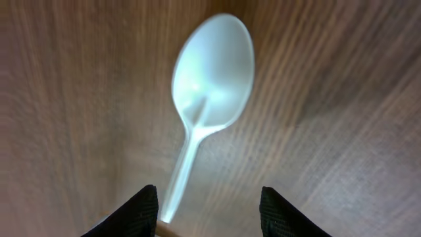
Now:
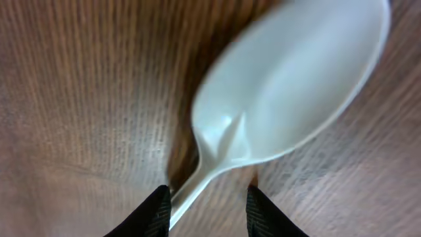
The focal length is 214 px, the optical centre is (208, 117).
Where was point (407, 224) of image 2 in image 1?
[404, 209]
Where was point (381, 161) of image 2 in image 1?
[377, 154]
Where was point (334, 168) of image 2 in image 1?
[341, 158]
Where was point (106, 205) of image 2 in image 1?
[168, 180]
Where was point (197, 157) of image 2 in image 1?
moved
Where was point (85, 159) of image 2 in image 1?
[160, 143]
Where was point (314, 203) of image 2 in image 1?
[327, 186]
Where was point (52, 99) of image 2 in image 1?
[148, 101]
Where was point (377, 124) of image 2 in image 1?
[371, 126]
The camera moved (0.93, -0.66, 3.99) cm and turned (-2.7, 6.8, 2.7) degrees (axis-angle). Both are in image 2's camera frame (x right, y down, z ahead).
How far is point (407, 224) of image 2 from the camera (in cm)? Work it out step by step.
Match in image 1: (404, 209)
Lens distortion: small
Corrected for the turn = (404, 209) rotated by (2.7, -6.8, -2.7) degrees = (362, 182)
Parallax in x = 362 − 407 = -45 px
Pixels from centre = 362 − 208 = 154 px
Depth = (focal length × move right − pixels from centre × move ahead) / parallax = (214 × 0.93 − 154 × 3.99) / (-45) = (199.02 − 614.46) / (-45) = -415.44 / (-45) = 9.2 cm
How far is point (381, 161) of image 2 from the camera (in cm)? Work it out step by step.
Match in image 1: (377, 154)
Lens distortion: small
Corrected for the turn = (377, 154) rotated by (2.7, -6.8, -2.7) degrees = (339, 134)
Parallax in x = 339 − 381 = -42 px
Pixels from centre = 339 − 208 = 131 px
Depth = (focal length × move right − pixels from centre × move ahead) / parallax = (214 × 0.93 − 131 × 3.99) / (-42) = (199.02 − 522.69) / (-42) = -323.67 / (-42) = 7.7 cm
